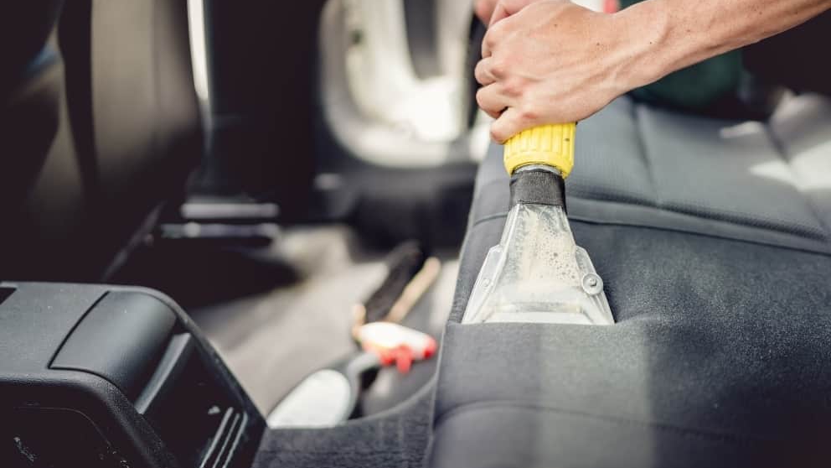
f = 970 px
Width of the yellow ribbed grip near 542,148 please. around 0.054 meters
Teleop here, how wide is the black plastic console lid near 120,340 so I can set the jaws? around 0.096 meters
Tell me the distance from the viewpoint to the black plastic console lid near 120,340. around 0.697 meters
